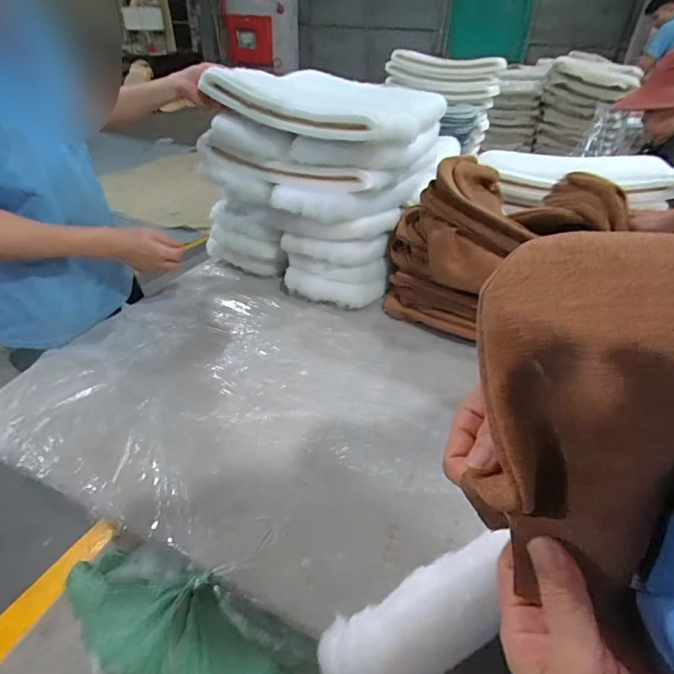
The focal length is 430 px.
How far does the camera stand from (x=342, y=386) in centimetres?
80.4

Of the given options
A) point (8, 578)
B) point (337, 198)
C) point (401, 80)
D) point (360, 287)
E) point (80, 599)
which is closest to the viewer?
point (80, 599)

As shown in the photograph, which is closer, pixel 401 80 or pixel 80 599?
pixel 80 599

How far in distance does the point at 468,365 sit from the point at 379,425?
247 mm

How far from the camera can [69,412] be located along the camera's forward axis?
722 millimetres

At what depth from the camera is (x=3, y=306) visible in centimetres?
81.6

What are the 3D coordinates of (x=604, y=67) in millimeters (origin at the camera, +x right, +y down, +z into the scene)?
(1385, -1391, 2206)

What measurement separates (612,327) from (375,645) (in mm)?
278

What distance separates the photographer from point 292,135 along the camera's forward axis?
2.876 feet

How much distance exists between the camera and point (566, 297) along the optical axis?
0.800ft

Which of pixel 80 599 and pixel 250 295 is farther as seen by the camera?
pixel 250 295

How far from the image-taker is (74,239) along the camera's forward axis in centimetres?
75.0

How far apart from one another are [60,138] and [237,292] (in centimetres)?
45.9

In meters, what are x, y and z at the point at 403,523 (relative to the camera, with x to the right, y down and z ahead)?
(0.092, 0.259, 0.594)

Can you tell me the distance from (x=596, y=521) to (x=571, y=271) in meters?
0.14

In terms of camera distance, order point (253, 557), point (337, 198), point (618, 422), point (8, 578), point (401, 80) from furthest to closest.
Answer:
point (401, 80), point (8, 578), point (337, 198), point (253, 557), point (618, 422)

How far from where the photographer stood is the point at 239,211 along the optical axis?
1.04 meters

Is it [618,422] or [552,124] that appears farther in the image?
[552,124]

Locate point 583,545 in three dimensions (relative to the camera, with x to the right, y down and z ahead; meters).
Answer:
(0.145, 0.123, 0.252)

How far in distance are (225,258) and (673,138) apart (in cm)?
156.0

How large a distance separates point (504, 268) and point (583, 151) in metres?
2.60

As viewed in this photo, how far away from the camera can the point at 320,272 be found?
38.70 inches

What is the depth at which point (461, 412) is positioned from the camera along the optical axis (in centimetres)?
31.5
